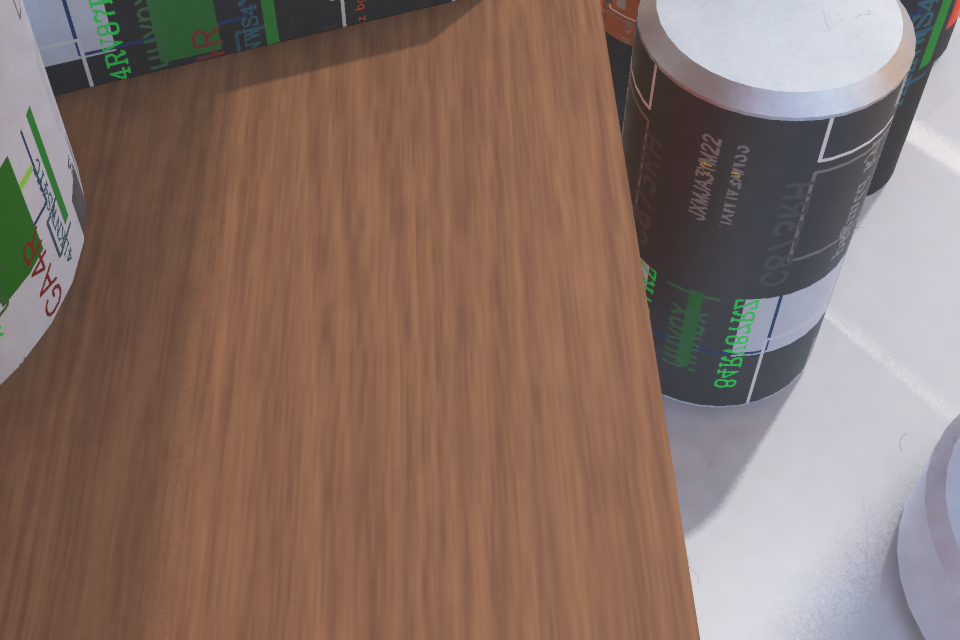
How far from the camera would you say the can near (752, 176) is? 30.3 cm
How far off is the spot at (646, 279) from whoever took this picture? 34.9 cm
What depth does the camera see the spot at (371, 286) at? 18.3 cm
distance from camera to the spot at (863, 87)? 29.0 cm
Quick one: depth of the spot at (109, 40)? 20.3 cm
